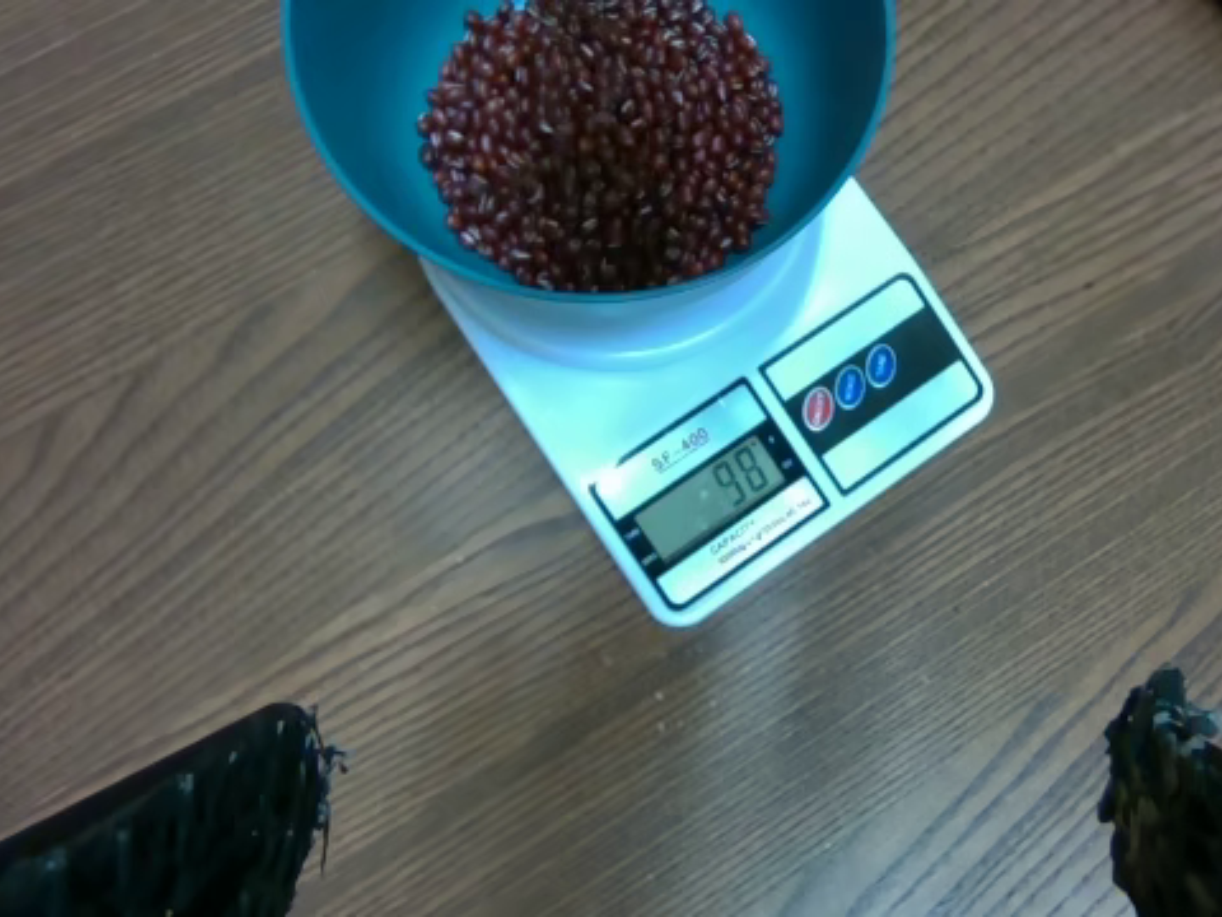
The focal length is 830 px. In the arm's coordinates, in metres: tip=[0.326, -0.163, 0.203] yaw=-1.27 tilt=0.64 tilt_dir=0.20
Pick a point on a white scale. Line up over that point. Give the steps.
White scale: at (899, 255)
Spot straight below the gripper: (682, 657)
Error right in the picture ≈ 0.078 m
Error up in the picture ≈ 0.146 m
Picture right, in the arm's axes = (cos(yaw), sin(yaw)) = (cos(-1.27), sin(-1.27)) = (0.296, -0.955)
Picture up, in the arm's axes = (-sin(yaw), cos(yaw)) = (0.955, 0.296)
Move = error right × picture right + error up × picture up = 0.078 × (0.296, -0.955) + 0.146 × (0.955, 0.296) = (0.163, -0.031) m
Target = tip + move = (0.326, -0.163) + (0.163, -0.031) = (0.489, -0.194) m
Length of the move = √(0.163² + (-0.031)²) = 0.166 m
Lined up before moving (within 0.02 m)? 0.166 ≥ 0.02, so no
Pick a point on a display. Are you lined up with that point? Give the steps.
Display: at (721, 477)
Spot straight below the gripper: (682, 657)
Error right in the picture ≈ 0.012 m
Error up in the picture ≈ 0.063 m
Picture right, in the arm's axes = (cos(yaw), sin(yaw)) = (cos(-1.27), sin(-1.27)) = (0.296, -0.955)
Picture up, in the arm's axes = (-sin(yaw), cos(yaw)) = (0.955, 0.296)
Move = error right × picture right + error up × picture up = 0.012 × (0.296, -0.955) + 0.063 × (0.955, 0.296) = (0.064, 0.007) m
Target = tip + move = (0.326, -0.163) + (0.064, 0.007) = (0.390, -0.156) m
Length of the move = √(0.064² + 0.007²) = 0.064 m
Lined up (within 0.02 m)? 0.064 ≥ 0.02, so no
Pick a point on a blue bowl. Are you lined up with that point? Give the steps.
Blue bowl: at (347, 128)
Spot straight below the gripper: (682, 657)
Error right in the picture ≈ -0.099 m
Error up in the picture ≈ 0.150 m
Picture right, in the arm's axes = (cos(yaw), sin(yaw)) = (cos(-1.27), sin(-1.27)) = (0.296, -0.955)
Picture up, in the arm's axes = (-sin(yaw), cos(yaw)) = (0.955, 0.296)
Move = error right × picture right + error up × picture up = -0.099 × (0.296, -0.955) + 0.150 × (0.955, 0.296) = (0.114, 0.139) m
Target = tip + move = (0.326, -0.163) + (0.114, 0.139) = (0.440, -0.024) m
Length of the move = √(0.114² + 0.139²) = 0.180 m
Lined up (within 0.02 m)? 0.180 ≥ 0.02, so no
